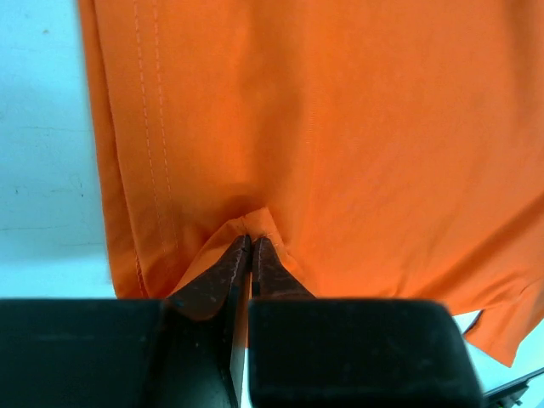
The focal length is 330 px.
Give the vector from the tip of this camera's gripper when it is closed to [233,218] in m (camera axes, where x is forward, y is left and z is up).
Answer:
(0.007, 0.010, 0.012)

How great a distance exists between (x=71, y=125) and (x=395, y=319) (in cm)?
11.8

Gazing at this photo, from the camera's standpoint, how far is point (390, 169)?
0.18 m

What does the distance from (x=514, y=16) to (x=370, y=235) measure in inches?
5.23

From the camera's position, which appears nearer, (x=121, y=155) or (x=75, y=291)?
(x=121, y=155)

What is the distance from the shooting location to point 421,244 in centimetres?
23.2

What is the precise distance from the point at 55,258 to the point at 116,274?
25mm

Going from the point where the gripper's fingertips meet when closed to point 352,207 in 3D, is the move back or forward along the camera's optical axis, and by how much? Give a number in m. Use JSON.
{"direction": "forward", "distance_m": 0.037}

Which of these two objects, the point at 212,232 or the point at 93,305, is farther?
the point at 212,232

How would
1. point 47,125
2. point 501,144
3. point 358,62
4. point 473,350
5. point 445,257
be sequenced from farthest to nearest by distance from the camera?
point 473,350 > point 445,257 > point 501,144 > point 358,62 > point 47,125

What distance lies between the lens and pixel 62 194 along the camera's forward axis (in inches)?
4.82

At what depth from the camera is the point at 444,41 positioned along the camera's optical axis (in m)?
0.15

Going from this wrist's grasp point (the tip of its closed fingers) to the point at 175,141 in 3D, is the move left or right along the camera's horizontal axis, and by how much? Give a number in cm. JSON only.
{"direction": "left", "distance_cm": 2.9}

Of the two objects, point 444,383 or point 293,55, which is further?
point 293,55

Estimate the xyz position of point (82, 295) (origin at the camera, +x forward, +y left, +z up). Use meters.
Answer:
(0.147, 0.082, -0.039)

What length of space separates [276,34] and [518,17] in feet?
0.44

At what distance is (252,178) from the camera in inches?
5.90

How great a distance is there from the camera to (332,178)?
17.0 centimetres

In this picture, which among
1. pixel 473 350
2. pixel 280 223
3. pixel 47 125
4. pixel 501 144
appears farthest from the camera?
pixel 473 350

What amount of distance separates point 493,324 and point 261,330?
16.50 inches

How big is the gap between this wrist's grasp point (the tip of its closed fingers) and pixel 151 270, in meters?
0.05

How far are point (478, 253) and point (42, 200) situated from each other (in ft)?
0.98

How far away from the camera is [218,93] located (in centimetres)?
12.6

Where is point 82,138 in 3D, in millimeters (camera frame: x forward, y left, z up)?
(116, 64, 24)

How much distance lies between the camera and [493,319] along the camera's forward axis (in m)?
0.35

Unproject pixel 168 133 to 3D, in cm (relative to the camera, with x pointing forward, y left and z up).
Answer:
(12.6, 3.6, 2.8)

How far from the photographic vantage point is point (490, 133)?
203 mm
